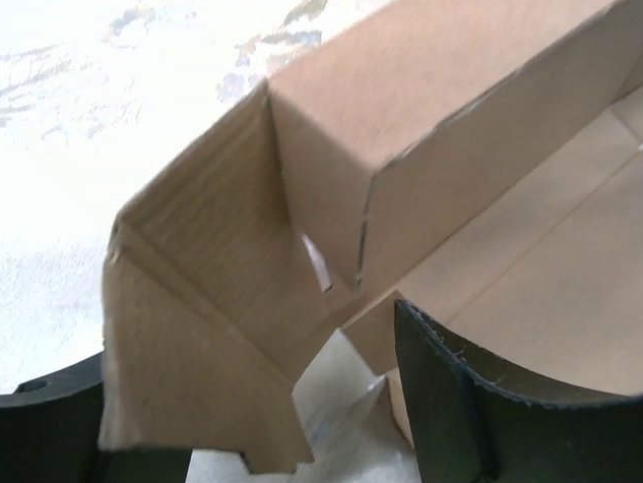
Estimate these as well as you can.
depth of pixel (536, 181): 197 millimeters
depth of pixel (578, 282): 184 millimeters
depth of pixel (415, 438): 117 millimeters
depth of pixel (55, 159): 187 millimeters
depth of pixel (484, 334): 176 millimeters
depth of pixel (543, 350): 174 millimeters
